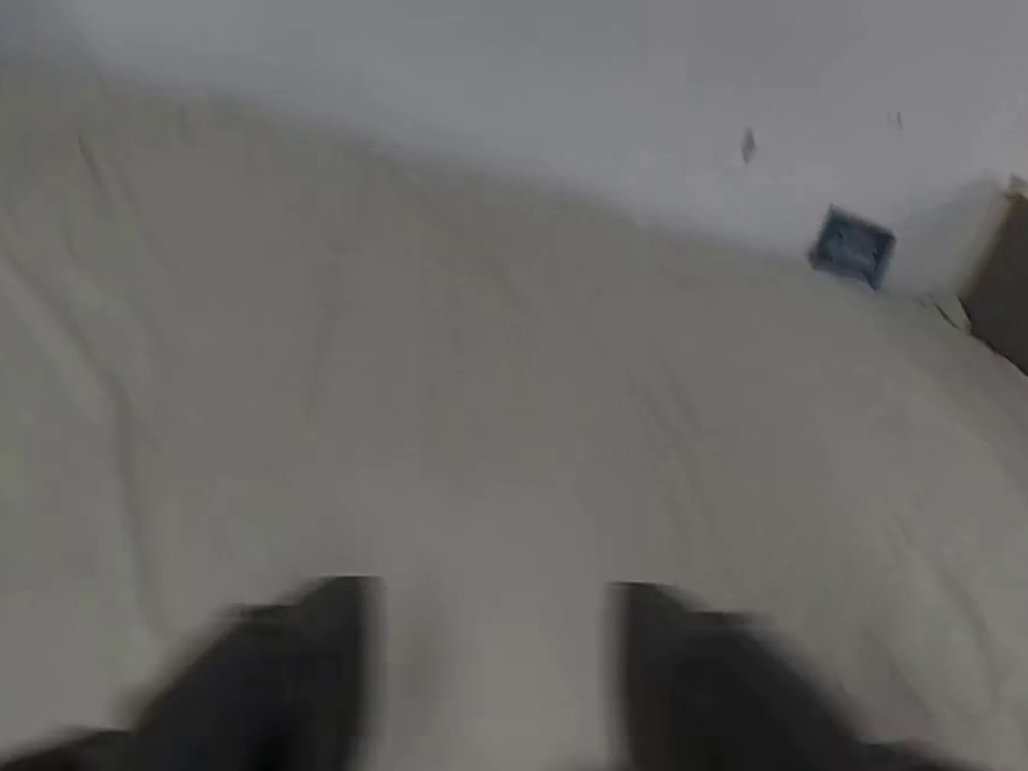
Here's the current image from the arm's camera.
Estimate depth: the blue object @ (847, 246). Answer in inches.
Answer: 47.0 inches
